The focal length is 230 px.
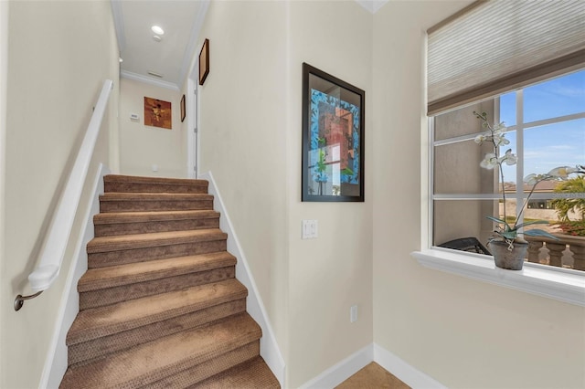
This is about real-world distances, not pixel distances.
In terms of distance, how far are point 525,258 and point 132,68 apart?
5.75 metres

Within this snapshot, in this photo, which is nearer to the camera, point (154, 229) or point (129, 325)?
point (129, 325)

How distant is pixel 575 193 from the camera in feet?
3.41

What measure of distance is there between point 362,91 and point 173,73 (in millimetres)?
4199

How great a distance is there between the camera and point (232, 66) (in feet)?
6.93

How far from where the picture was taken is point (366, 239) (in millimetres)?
1756

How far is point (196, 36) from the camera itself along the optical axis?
3389mm

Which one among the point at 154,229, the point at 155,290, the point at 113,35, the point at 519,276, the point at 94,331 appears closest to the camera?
the point at 519,276

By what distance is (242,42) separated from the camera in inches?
74.9

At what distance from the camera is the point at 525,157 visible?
119 centimetres

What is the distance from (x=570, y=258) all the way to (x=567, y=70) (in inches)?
33.3

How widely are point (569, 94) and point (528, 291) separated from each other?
3.08 feet

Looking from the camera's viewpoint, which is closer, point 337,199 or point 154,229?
point 337,199

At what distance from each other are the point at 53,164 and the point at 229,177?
1.25m

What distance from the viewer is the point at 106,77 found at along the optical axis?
2.54 m

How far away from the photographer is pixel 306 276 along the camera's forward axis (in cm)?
142

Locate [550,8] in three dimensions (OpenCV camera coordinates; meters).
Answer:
(1.17, -0.84, 1.05)

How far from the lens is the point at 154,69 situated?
4.29m

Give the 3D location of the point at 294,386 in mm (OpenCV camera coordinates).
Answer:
(14, 1139, 1372)

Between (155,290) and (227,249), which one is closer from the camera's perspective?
(155,290)

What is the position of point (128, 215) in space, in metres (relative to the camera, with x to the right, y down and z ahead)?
(-1.38, 0.18, 1.94)

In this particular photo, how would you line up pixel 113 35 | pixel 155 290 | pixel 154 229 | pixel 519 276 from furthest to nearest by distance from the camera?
1. pixel 113 35
2. pixel 154 229
3. pixel 155 290
4. pixel 519 276

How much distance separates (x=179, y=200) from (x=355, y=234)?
183cm
